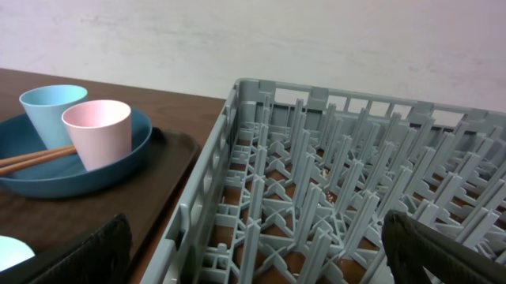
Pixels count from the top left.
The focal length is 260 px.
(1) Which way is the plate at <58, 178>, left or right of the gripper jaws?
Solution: Left.
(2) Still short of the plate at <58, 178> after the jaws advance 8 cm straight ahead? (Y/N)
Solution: Y.
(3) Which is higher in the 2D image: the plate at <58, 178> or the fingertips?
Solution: The plate at <58, 178>.
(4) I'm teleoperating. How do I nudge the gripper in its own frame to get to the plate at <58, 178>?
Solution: 20.2 cm to the left, 7.6 cm down, 15.3 cm forward.
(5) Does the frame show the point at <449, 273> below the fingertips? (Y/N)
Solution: Y.
